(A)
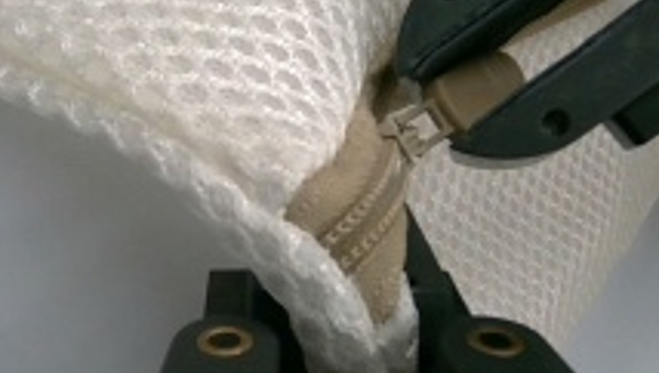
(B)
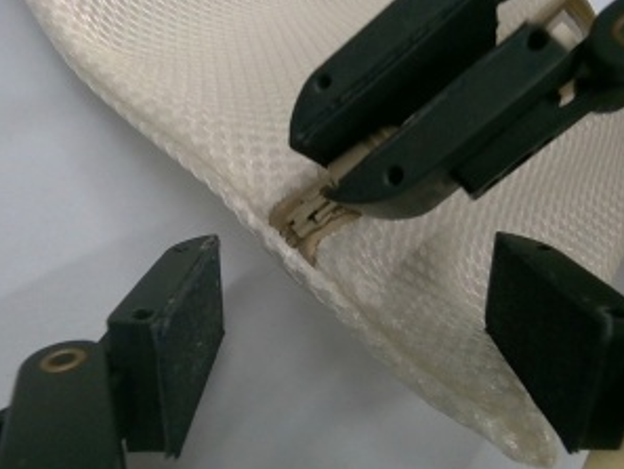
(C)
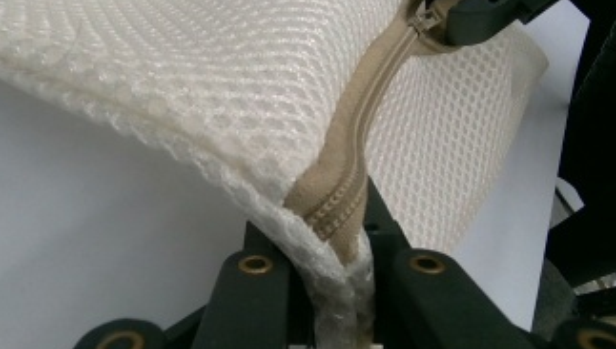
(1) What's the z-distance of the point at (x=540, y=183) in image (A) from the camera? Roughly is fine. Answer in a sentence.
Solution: The image puts the point at (x=540, y=183) in image (A) at a depth of 17 cm.
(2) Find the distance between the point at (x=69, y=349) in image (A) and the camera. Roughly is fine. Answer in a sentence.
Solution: Seen from the camera, the point at (x=69, y=349) in image (A) lies at a depth of 10 cm.
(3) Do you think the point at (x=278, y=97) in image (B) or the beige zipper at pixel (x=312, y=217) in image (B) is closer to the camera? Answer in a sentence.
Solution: Comparing the point at (x=278, y=97) in image (B) and the beige zipper at pixel (x=312, y=217) in image (B), the smaller distance from the camera belongs to the beige zipper at pixel (x=312, y=217) in image (B).
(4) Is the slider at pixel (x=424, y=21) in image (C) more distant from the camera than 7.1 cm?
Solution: yes
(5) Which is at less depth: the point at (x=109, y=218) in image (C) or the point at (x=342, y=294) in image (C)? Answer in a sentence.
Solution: Looking at the point at (x=109, y=218) in image (C) and the point at (x=342, y=294) in image (C), what sits nearer the lens is the point at (x=342, y=294) in image (C).
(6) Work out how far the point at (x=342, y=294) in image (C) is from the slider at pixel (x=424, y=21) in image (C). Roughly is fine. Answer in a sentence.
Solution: The 3D distance between the point at (x=342, y=294) in image (C) and the slider at pixel (x=424, y=21) in image (C) comes to 10 cm.
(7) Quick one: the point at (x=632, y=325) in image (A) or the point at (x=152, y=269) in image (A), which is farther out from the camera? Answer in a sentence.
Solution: Comparing the point at (x=152, y=269) in image (A) with the point at (x=632, y=325) in image (A), the object at greater depth is the point at (x=632, y=325) in image (A).
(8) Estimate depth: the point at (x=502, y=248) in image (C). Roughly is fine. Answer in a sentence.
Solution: The camera sees the point at (x=502, y=248) in image (C) at a depth of 17 cm.
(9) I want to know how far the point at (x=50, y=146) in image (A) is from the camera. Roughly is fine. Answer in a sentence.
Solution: The camera sees the point at (x=50, y=146) in image (A) at a depth of 12 cm.
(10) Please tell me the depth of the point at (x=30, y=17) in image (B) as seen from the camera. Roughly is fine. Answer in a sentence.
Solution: The camera depth at the point at (x=30, y=17) in image (B) is 14 cm.
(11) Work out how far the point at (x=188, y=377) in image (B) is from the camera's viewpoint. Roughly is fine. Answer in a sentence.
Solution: The point at (x=188, y=377) in image (B) is at a depth of 7 cm.
